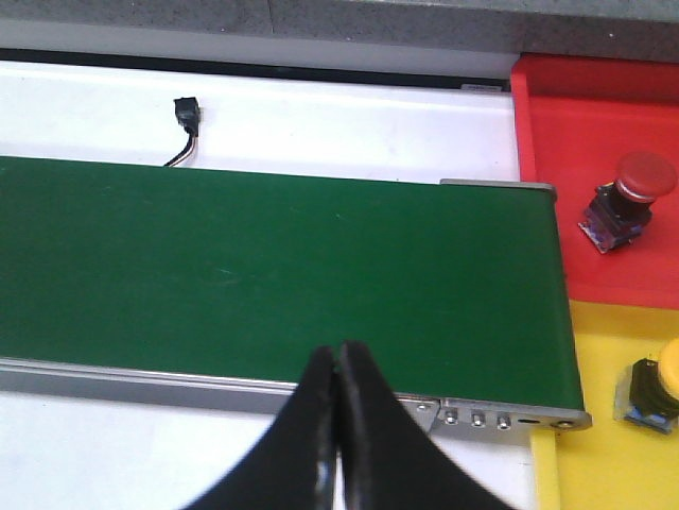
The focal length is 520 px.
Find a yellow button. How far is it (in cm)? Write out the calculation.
Position in the image: (668, 361)
Edge pixels: (668, 343), (668, 392)
Size in pixels = 392 - 343 = 49 px
True size ≈ 2.6 cm
Distance = focal length * true size / size in pixels = 520 * 2.6 / 49 = 27.6 cm
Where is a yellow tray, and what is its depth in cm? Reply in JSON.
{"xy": [616, 464], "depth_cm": 32.6}
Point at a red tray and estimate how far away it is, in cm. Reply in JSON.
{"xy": [588, 112], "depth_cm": 48.7}
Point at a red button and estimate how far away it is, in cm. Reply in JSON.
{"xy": [647, 175], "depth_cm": 35.0}
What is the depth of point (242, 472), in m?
0.069
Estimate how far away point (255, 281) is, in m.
0.325
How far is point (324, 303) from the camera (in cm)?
31.6
